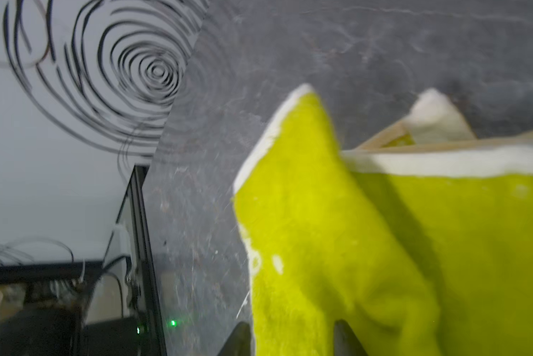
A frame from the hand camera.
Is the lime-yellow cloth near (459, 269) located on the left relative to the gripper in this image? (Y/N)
N.

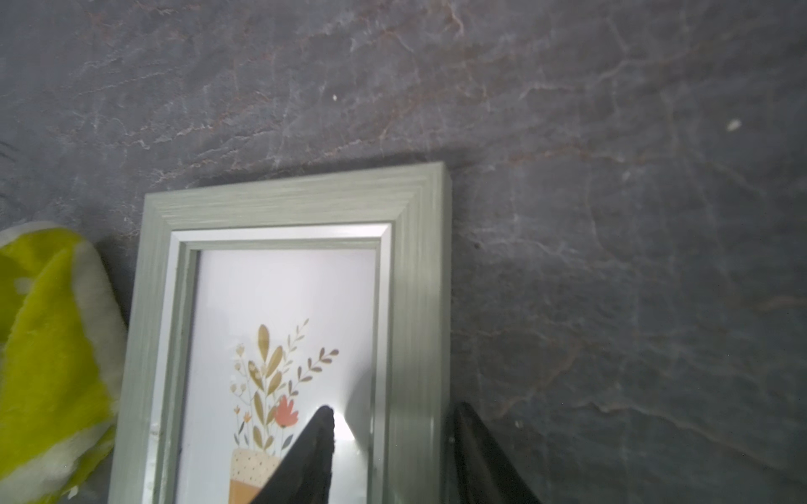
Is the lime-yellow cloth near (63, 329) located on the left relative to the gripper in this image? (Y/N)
Y.

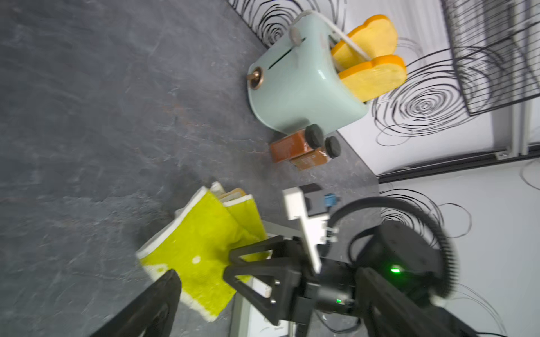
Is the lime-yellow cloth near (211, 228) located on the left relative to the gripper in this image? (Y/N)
Y.

